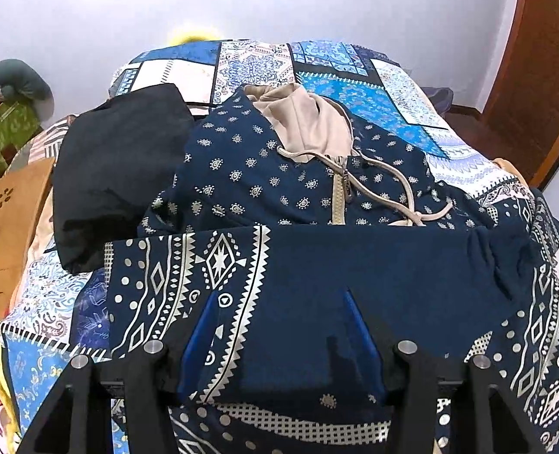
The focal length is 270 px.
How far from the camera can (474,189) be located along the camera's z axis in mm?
333

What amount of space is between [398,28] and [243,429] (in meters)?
1.717

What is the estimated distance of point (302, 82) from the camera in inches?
19.06

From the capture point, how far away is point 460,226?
258 millimetres

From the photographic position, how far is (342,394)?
14.8 cm

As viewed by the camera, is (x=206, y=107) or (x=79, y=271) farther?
(x=206, y=107)

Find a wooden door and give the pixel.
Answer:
(553, 57)

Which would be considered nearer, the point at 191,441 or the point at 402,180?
the point at 191,441

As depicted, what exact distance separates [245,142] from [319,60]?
0.421 meters

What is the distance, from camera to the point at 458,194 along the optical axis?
11.38 inches

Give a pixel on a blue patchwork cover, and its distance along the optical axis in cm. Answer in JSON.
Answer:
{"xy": [349, 79], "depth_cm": 51.4}

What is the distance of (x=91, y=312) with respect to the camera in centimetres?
20.6

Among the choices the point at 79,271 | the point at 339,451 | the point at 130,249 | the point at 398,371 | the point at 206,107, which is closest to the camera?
the point at 398,371

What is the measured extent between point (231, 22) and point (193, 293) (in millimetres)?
1287

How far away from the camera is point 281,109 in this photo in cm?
28.8

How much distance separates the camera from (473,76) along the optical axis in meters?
1.344

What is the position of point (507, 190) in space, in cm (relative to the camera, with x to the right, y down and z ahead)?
(33.9, -5.5, 28.7)

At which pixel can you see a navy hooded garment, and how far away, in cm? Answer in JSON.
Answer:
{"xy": [289, 192], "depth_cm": 23.9}

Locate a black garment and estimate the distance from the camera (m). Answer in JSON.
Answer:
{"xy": [115, 174], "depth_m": 0.213}

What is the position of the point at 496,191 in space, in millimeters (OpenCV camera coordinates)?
(323, -53, 298)

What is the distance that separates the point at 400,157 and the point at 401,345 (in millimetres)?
257
